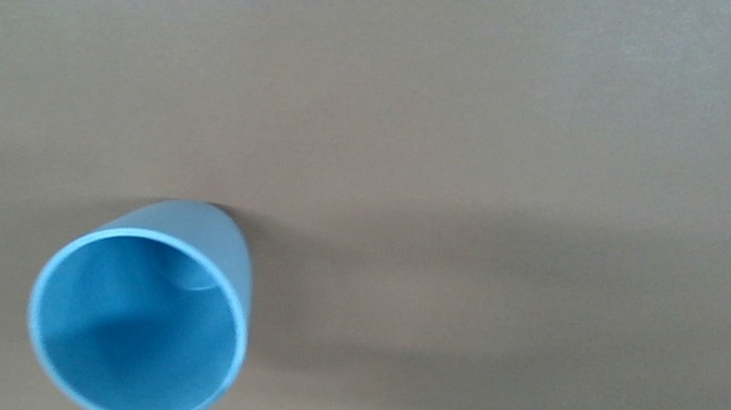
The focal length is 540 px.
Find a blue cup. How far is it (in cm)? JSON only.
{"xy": [140, 311], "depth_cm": 26.2}
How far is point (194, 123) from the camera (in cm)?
27.3
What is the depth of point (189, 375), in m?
0.228
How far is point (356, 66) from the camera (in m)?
0.264
